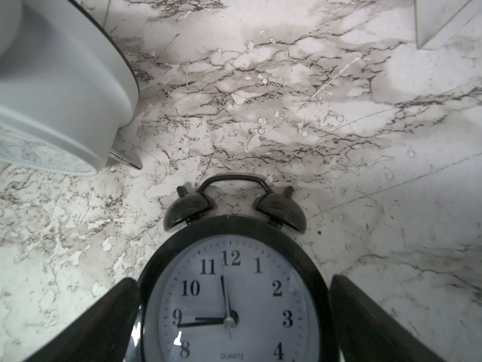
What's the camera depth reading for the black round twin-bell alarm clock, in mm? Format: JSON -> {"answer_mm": 99}
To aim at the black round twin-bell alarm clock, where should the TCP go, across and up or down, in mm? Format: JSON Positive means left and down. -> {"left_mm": 3, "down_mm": 6}
